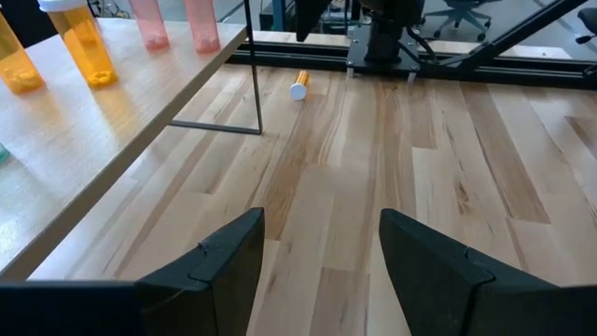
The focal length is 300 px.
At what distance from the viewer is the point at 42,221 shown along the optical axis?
0.137m

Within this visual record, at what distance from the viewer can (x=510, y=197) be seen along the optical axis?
32.9 centimetres

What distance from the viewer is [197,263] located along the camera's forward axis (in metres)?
0.065

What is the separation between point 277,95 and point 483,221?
34.8 centimetres

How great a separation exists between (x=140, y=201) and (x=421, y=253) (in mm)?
337

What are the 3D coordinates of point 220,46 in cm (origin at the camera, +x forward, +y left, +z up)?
(28.7, 7.6, 11.9)

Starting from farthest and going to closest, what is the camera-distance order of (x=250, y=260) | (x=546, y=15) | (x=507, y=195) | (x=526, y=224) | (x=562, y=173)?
(x=546, y=15), (x=562, y=173), (x=507, y=195), (x=526, y=224), (x=250, y=260)

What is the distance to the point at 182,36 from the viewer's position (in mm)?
307

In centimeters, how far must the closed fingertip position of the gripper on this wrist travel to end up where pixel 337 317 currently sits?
16.8

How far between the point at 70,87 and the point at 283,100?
303mm

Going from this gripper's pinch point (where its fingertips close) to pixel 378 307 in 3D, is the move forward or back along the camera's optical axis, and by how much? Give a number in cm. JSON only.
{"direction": "forward", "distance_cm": 13.9}

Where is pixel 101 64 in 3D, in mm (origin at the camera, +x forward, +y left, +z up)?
(227, 152, 80)

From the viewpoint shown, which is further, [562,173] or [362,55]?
[362,55]

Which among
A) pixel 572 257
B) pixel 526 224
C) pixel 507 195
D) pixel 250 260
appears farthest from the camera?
pixel 507 195

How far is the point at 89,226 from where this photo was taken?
316 mm

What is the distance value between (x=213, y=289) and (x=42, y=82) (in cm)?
27.7

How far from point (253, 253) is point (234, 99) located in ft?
1.463

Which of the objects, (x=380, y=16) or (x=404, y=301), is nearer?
(x=404, y=301)

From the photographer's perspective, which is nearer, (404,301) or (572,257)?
(404,301)

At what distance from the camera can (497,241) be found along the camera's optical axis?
0.951 ft

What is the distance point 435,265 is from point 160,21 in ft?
1.020

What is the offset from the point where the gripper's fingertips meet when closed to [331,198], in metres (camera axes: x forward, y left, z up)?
(0.226, -0.024, -0.012)

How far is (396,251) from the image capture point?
0.091 meters

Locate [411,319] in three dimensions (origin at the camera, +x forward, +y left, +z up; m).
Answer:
(0.084, -0.031, -0.042)

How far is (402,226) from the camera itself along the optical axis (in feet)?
0.292

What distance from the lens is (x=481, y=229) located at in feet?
0.985

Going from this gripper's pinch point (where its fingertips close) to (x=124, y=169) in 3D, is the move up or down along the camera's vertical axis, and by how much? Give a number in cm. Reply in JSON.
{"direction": "up", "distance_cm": 2.0}
